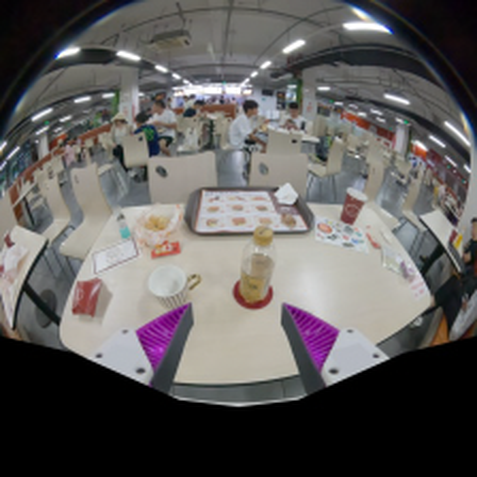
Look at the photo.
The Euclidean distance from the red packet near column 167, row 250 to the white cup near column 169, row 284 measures 4.9 in.
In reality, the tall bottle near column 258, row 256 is 2.0 in wide.
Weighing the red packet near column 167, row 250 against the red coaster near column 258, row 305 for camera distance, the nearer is the red coaster.
